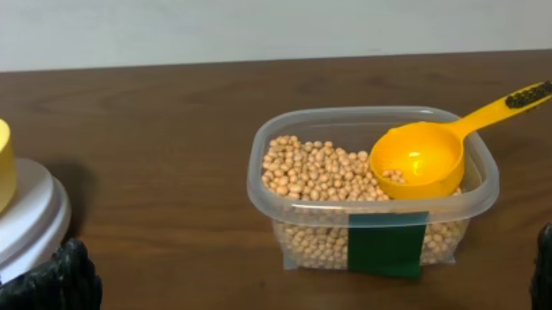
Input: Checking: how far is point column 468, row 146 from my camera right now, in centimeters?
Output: 29.5 centimeters
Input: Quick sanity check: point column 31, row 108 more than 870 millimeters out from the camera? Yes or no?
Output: no
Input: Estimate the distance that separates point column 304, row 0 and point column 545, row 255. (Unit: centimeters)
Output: 53.5 centimeters
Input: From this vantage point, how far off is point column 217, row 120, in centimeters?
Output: 49.8 centimeters
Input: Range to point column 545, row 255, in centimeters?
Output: 8.5 centimeters
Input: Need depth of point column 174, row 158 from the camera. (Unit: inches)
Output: 17.5 inches
